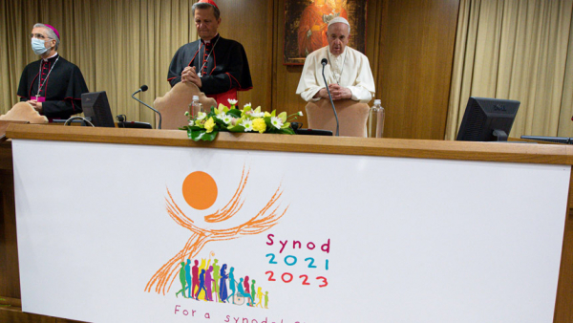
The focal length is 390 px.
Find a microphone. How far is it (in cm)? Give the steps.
Location: (328, 92)
Edges: (322, 59), (337, 135)
Size in pixels = √((337 - 322)² + (135 - 59)²) = 77 px
Actual size ≈ 41.6 cm
Distance = focal length × actual size / size in pixels = 390 × 41.6 / 77 = 210.7 cm
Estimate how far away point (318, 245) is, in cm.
146.9
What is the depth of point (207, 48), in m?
3.10
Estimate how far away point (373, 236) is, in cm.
143.7
